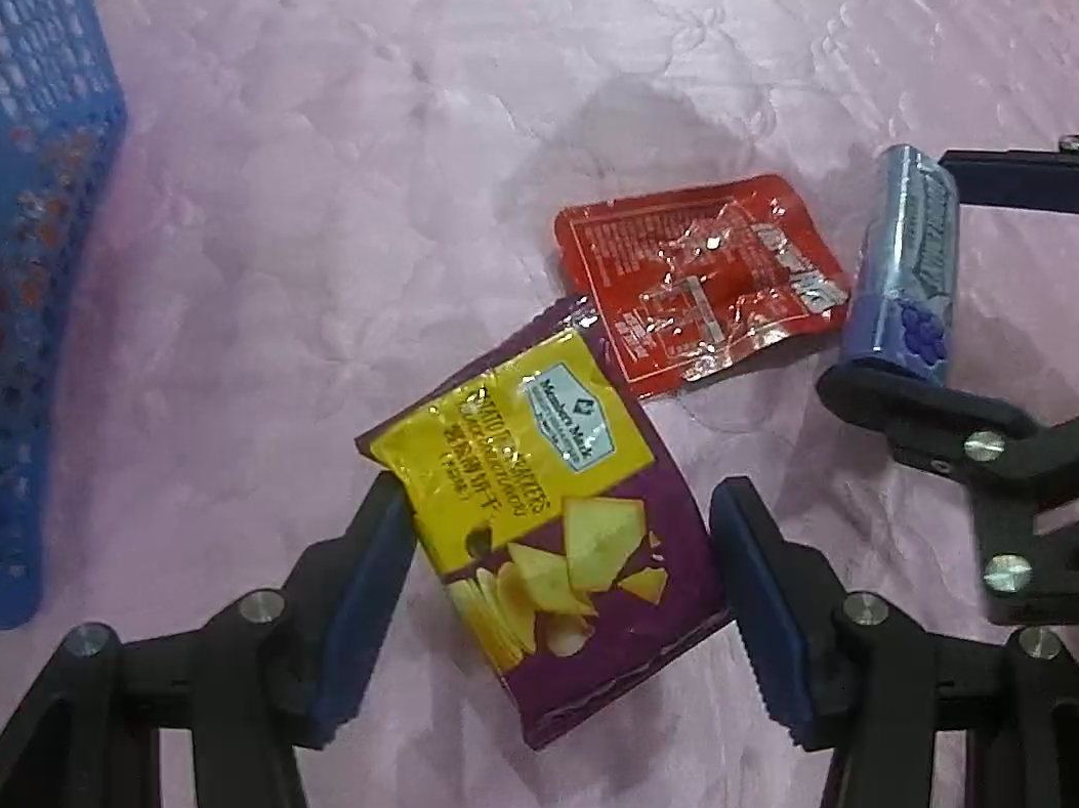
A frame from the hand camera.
Input: What's the minimum gripper opening that fits around the chip bag at (551, 536)?
Output: About 0.042 m.
Input: Depth to the chip bag at (551, 536), please.
Output: About 0.097 m.
